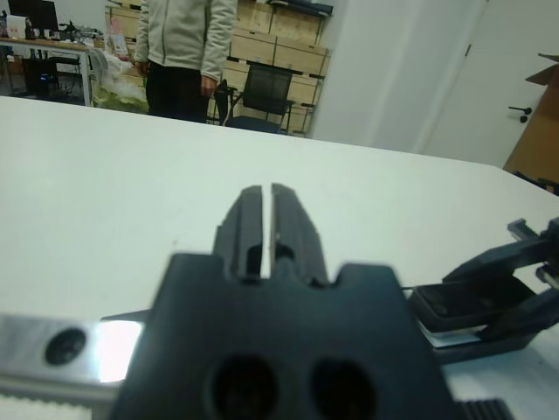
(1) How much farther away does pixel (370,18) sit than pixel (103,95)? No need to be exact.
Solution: Approx. 0.4 m.
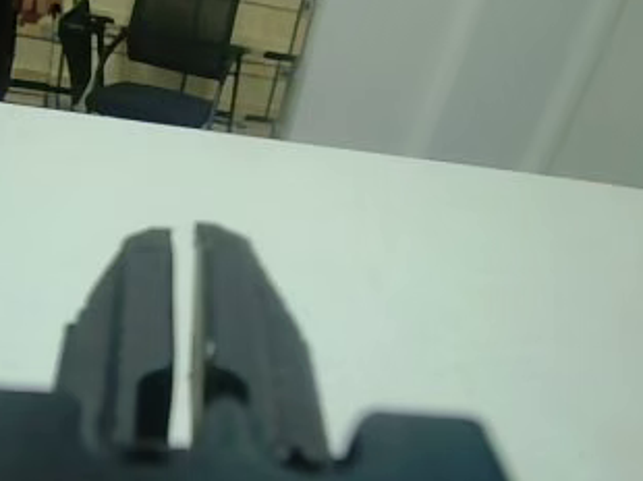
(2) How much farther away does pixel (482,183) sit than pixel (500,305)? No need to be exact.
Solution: Approx. 0.3 m.
